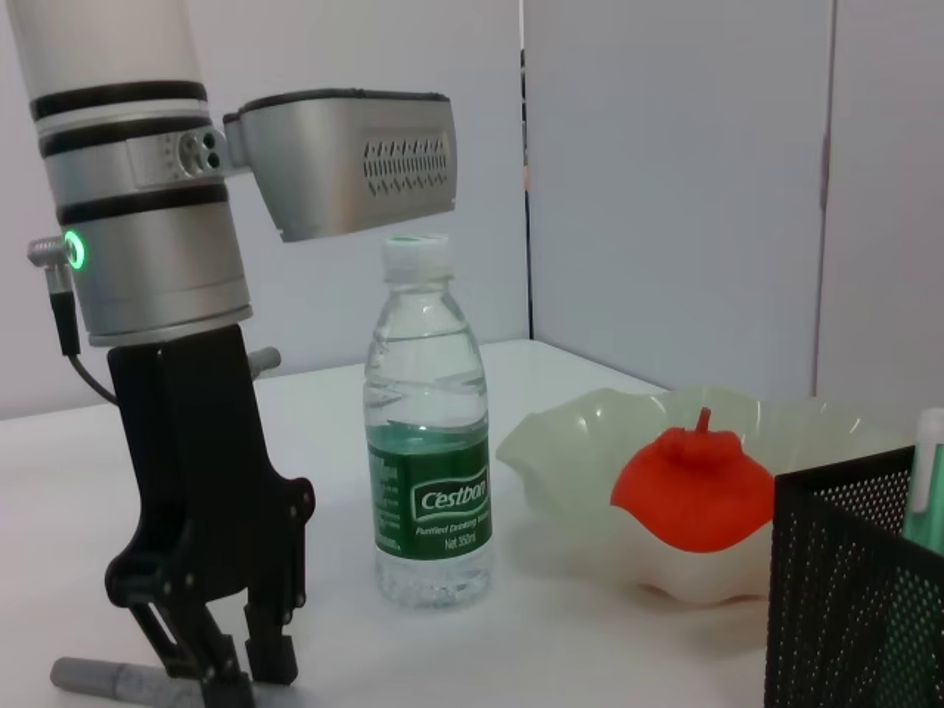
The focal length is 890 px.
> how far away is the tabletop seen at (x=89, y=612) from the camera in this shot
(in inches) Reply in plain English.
The distance between the lens and the tabletop seen at (x=89, y=612) is 17.6 in.
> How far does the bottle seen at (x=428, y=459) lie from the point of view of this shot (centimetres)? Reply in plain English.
Seen from the camera, the bottle seen at (x=428, y=459) lies at a depth of 41.0 cm.
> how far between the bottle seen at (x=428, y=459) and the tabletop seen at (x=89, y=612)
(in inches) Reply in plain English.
A straight line from the bottle seen at (x=428, y=459) to the tabletop seen at (x=89, y=612) would be 7.5 in long.
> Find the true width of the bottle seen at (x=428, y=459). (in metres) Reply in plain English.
Measured across, the bottle seen at (x=428, y=459) comes to 0.058 m.
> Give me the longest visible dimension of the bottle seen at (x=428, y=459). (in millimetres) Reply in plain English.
Physically, the bottle seen at (x=428, y=459) is about 175 mm in length.
